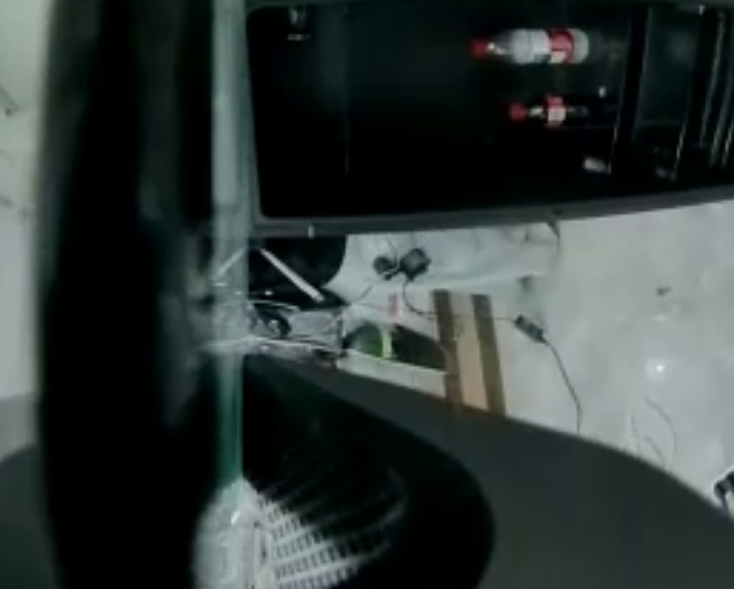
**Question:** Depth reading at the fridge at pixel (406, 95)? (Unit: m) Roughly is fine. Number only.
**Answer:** 0.7

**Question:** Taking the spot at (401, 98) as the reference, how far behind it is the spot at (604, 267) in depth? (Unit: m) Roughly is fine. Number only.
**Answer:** 0.8

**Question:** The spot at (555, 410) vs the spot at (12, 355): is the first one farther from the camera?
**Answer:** No.

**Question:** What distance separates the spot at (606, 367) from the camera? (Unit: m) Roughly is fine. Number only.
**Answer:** 1.5

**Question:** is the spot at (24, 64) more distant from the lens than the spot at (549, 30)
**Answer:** Yes.

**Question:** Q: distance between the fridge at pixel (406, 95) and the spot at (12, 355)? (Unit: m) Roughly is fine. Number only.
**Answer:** 2.9

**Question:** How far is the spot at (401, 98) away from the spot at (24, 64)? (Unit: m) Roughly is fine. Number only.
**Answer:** 1.9

